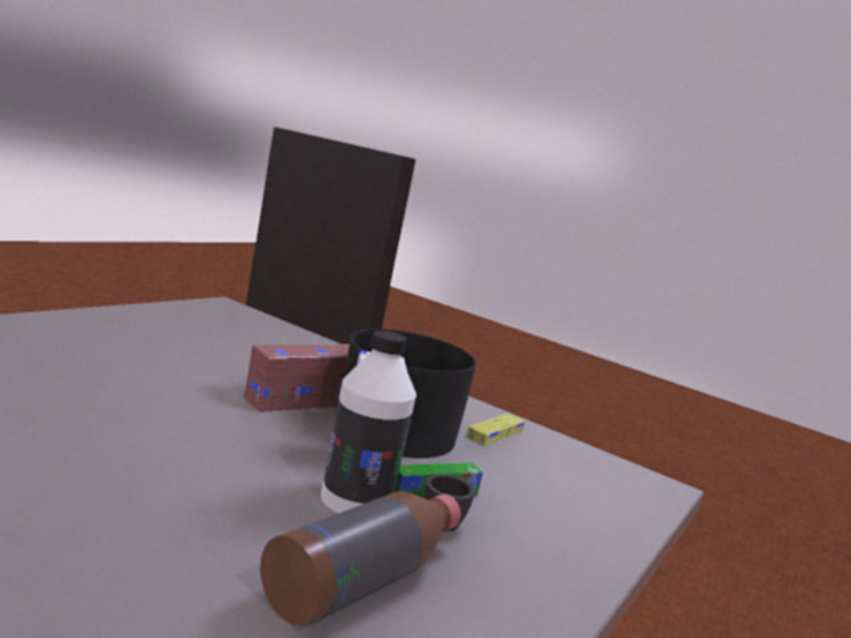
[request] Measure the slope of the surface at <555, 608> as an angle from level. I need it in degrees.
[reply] 0°
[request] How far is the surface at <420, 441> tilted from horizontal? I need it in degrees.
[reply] 88°
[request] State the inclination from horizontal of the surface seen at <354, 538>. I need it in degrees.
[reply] 30°
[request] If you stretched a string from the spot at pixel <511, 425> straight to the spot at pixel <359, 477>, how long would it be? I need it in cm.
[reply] 32.8 centimeters
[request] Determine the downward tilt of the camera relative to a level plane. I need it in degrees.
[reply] 13°
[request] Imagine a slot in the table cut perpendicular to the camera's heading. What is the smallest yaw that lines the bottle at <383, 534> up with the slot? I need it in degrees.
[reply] 51°
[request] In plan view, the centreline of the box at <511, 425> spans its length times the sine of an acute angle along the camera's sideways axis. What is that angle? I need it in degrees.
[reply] 34°
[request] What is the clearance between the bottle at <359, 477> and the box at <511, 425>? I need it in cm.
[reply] 20.4 centimeters
